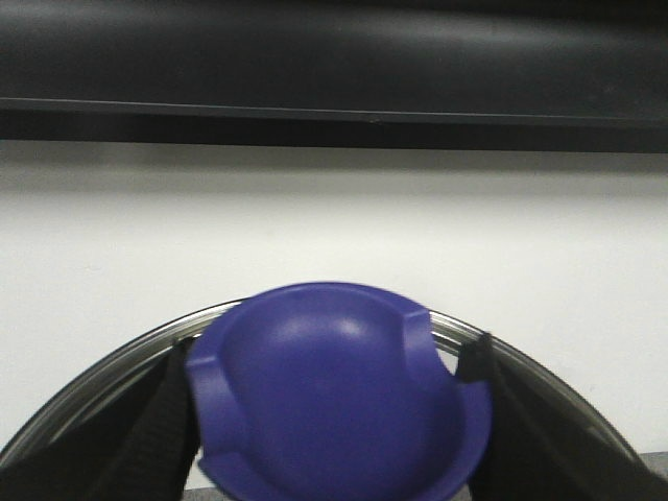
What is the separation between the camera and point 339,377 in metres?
0.114

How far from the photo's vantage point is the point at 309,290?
4.88 inches

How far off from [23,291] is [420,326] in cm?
35.1

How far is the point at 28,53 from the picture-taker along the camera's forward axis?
29.0 cm

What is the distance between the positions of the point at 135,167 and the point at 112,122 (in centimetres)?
7.6

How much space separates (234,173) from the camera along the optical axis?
1.215 feet

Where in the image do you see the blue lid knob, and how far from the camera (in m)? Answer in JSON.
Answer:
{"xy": [334, 376], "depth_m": 0.115}

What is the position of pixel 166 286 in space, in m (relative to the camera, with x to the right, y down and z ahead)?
(-0.125, 0.042, 0.385)

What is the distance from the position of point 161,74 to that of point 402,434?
0.861ft

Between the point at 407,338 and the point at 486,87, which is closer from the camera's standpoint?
the point at 407,338

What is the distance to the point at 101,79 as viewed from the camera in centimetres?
29.3

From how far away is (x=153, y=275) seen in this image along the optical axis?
38.1 centimetres

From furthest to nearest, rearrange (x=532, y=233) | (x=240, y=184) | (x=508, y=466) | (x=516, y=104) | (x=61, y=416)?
1. (x=532, y=233)
2. (x=240, y=184)
3. (x=516, y=104)
4. (x=61, y=416)
5. (x=508, y=466)

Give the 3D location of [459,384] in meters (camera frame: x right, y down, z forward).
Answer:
(0.026, 0.032, 0.106)

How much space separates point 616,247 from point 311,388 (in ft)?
1.323

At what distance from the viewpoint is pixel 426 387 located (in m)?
0.107

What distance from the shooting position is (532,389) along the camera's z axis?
93 millimetres

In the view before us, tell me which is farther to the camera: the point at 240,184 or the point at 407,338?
the point at 240,184
